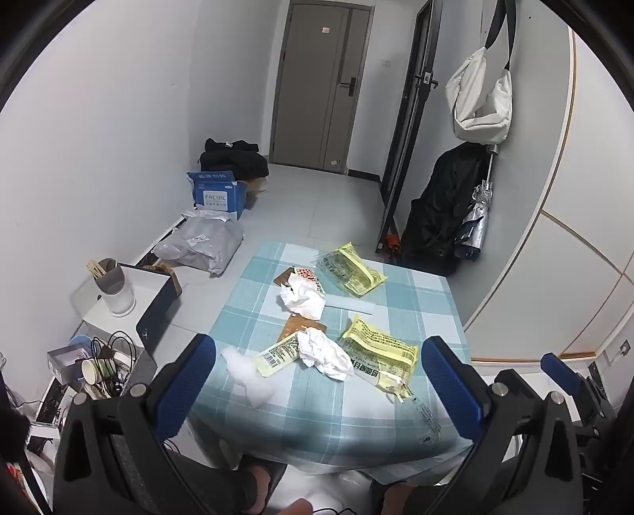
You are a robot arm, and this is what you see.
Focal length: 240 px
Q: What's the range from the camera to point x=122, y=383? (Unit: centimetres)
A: 46.9 cm
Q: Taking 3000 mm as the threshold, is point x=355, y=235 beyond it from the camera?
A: no
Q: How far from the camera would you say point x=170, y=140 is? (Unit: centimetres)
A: 88.2 cm
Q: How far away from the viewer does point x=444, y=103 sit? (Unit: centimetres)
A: 78.0 cm
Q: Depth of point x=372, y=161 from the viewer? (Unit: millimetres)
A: 2311 mm
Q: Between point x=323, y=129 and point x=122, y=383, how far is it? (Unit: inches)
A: 98.7 in
